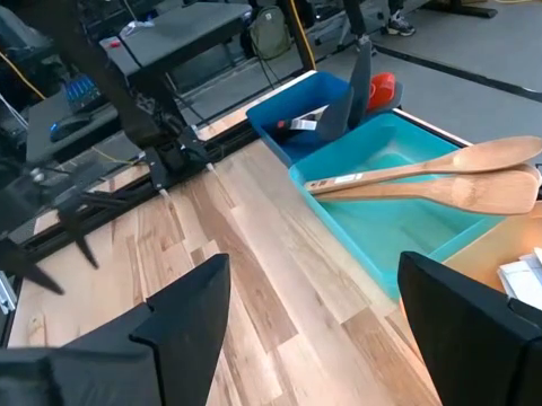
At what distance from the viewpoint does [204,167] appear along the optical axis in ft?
2.49

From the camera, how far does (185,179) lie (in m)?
0.76

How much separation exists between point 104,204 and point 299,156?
15.66 inches

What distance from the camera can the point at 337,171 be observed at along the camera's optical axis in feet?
1.88

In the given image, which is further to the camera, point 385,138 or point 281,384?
point 385,138

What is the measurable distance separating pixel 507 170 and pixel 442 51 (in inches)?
97.26

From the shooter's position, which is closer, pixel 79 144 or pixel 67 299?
pixel 67 299

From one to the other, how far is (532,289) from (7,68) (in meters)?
3.71

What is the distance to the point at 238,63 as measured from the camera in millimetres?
3537

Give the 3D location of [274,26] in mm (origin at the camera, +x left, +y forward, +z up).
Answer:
(-39, 3307, 1602)

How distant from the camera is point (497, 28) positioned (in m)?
2.38

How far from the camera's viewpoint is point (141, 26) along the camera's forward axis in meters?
1.43

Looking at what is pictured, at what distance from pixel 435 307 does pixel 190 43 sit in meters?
1.14

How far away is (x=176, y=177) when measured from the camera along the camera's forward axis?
749mm

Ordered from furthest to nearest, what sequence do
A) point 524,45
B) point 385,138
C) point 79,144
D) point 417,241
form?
point 524,45 → point 79,144 → point 385,138 → point 417,241

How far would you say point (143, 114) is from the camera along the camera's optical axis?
25.69 inches

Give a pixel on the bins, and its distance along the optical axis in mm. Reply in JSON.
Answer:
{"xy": [405, 231], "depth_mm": 464}

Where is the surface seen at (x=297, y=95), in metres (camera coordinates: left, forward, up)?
(-0.056, 0.761, 0.225)
